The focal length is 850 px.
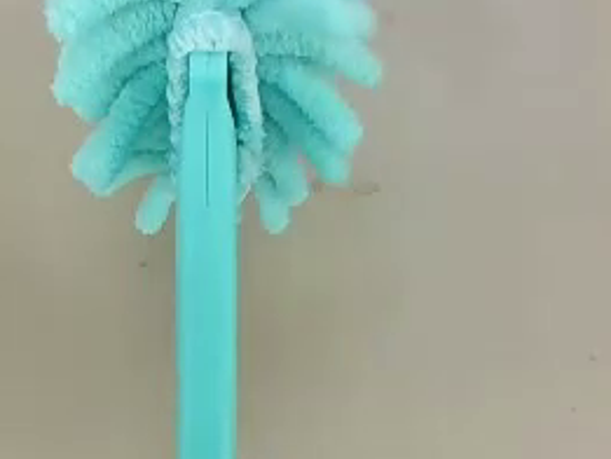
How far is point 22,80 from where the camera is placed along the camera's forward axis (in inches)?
14.16

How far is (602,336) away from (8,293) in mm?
303

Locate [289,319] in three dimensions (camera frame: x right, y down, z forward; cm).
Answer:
(-0.7, 4.3, 41.3)

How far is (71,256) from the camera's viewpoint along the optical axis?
1.295 ft

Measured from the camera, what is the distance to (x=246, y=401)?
430mm

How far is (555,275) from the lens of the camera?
0.409 metres

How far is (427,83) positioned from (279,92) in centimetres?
22.9

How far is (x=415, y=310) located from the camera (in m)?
0.413

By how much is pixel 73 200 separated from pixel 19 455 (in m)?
0.159

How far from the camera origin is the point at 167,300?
0.405m

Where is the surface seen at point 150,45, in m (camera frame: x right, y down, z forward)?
(-0.026, -0.032, 0.143)

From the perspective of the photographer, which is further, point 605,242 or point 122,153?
point 605,242

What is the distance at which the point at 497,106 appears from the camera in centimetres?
37.5

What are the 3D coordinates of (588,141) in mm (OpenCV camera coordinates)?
(133, -41, 384)

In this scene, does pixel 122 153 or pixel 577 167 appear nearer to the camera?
pixel 122 153

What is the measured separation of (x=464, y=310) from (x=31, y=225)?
213 millimetres

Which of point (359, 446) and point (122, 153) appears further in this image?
point (359, 446)

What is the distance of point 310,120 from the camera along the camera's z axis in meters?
0.153

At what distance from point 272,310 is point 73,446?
137 millimetres

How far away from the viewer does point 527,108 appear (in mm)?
376

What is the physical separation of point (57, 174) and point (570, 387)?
282mm
